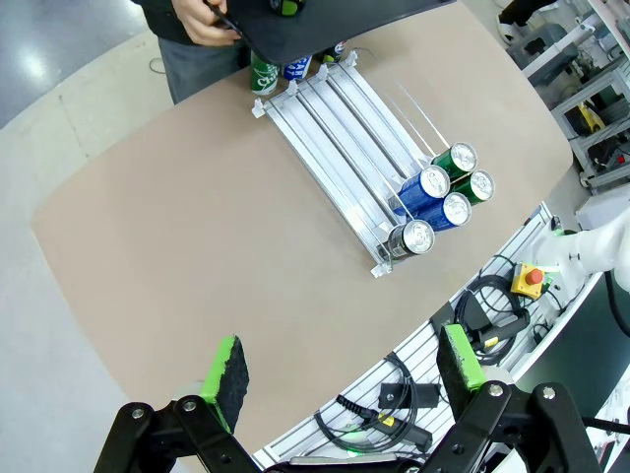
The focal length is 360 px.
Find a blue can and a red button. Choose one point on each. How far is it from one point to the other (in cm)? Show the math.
Blue can: at (451, 212), depth ≈ 51.4 cm
Red button: at (535, 276), depth ≈ 75.7 cm
Difference in the image plane ≈ 35.7 cm
Depth difference = 75.7 - 51.4 = 24.3 cm
Distance = √(difference in the image plane² + depth difference²) = √(35.7² + 24.3²) = 43.2 cm
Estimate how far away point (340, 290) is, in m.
0.61
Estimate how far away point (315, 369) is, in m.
0.58
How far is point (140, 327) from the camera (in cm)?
53.7
